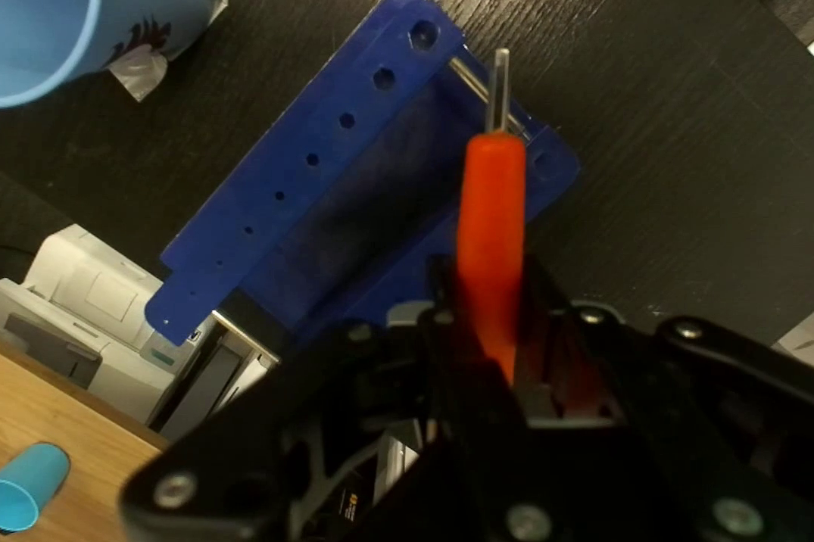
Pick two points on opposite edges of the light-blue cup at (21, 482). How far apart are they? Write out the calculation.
True size ≈ 7.0 cm
Edges: (7, 464), (42, 509)
Size in pixels = √((42 - 7)² + (509 - 464)²) = 57 px
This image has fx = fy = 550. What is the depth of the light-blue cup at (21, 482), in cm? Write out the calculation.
Distance = focal length · true size / size in pixels = 550 · 7.0 / 57 = 67.5 cm
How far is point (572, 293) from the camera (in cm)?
33.0
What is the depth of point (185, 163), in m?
0.317
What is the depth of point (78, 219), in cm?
33.4
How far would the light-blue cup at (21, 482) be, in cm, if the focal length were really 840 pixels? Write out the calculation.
Distance = focal length · true size / size in pixels = 840 · 7.0 / 57 = 103.2 cm
